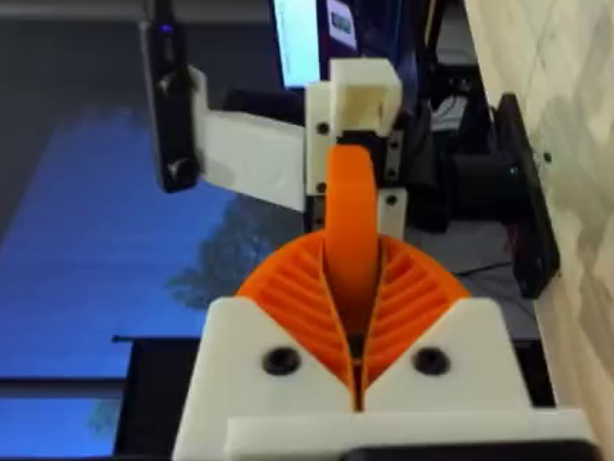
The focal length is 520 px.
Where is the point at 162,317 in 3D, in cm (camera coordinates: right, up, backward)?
(-54.4, -32.6, -201.5)

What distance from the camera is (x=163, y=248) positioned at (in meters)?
2.138

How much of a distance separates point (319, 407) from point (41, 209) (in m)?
2.376

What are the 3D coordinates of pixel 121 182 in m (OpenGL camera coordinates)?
(-0.793, 0.209, -2.277)

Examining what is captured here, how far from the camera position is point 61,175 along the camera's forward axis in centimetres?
229.9

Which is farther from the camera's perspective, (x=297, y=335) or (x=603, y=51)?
(x=603, y=51)

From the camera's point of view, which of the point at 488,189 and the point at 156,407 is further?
the point at 156,407

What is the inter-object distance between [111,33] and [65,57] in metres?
0.248

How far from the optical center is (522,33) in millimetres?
482

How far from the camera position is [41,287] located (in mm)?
2082

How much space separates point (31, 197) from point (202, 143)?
2.155 meters

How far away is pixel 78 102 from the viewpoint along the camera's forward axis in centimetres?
246.4

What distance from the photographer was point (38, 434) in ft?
6.129

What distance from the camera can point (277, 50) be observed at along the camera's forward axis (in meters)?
2.120

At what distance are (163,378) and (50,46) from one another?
1.869 m

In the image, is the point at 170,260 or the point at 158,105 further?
the point at 170,260

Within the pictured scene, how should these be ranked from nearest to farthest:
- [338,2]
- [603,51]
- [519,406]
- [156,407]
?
[519,406], [603,51], [338,2], [156,407]

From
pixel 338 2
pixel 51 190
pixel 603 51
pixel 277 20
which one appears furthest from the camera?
pixel 51 190

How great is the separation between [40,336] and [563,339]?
201.9 centimetres

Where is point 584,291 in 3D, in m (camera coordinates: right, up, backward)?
(0.198, -0.044, -0.359)

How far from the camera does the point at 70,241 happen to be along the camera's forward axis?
2.161 m

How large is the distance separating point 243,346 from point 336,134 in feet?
0.596

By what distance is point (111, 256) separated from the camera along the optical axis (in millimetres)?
2130
